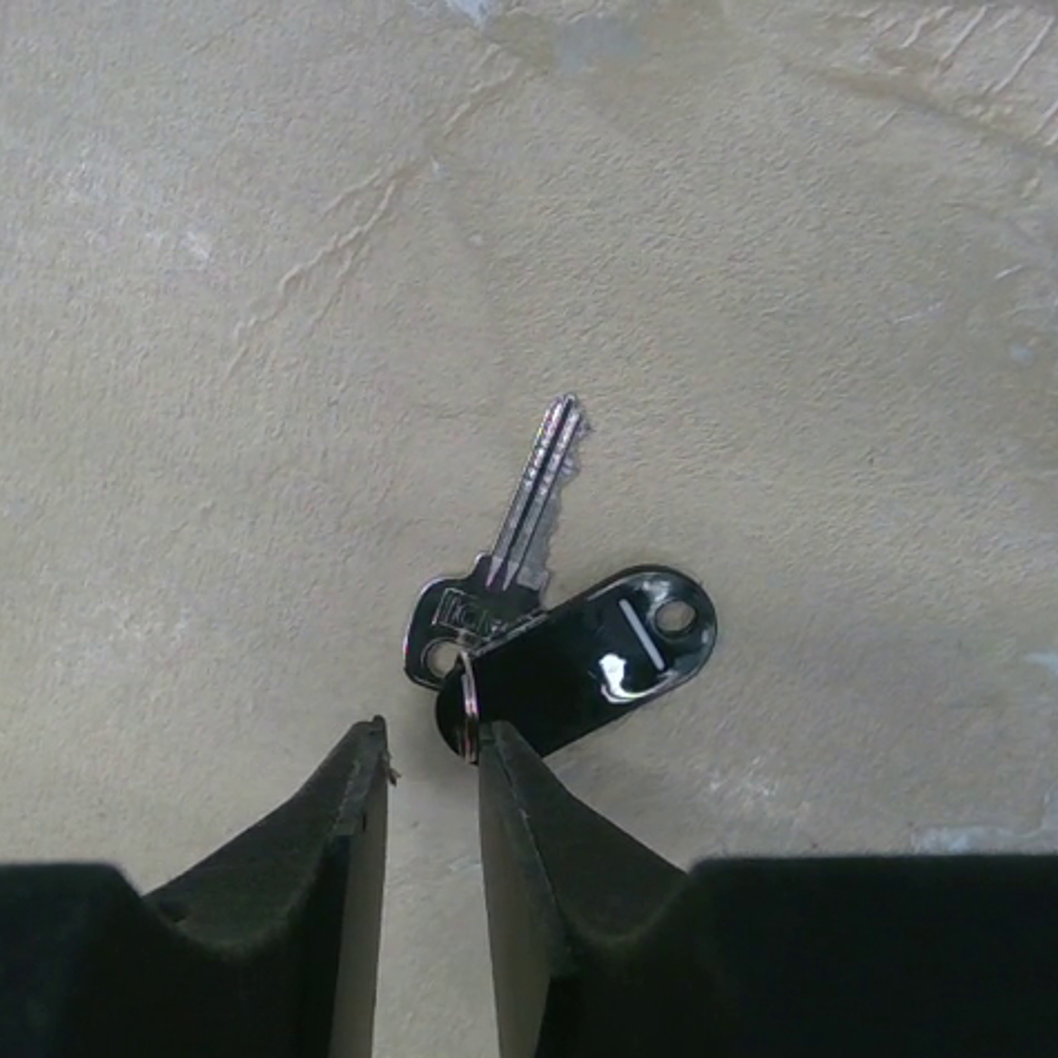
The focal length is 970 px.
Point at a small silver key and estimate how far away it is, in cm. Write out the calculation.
Pixel: (471, 602)
Endpoints: (422, 684), (575, 462)
Span in the image = sqrt((575 - 422)^2 + (684 - 462)^2) = 270 px
Physical span ≈ 4.5 cm
Depth = focal length * physical span / span in the image = 970 * 4.5 / 270 = 16.2 cm
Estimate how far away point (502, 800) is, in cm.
10.5
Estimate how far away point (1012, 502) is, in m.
0.149
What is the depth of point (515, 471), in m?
0.154
